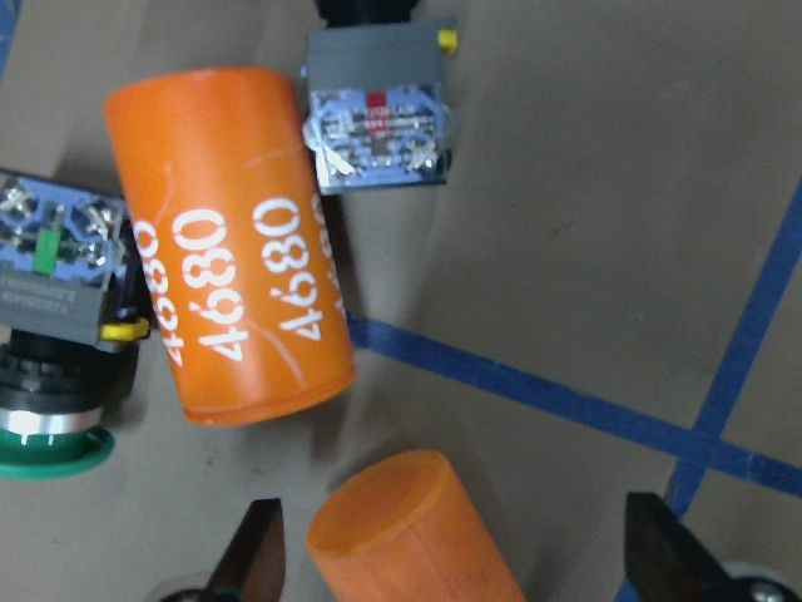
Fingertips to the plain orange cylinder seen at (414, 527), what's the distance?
1.9 cm

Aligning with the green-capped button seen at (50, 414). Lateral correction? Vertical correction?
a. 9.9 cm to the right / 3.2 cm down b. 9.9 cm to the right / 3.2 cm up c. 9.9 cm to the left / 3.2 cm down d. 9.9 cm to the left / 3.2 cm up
d. 9.9 cm to the left / 3.2 cm up

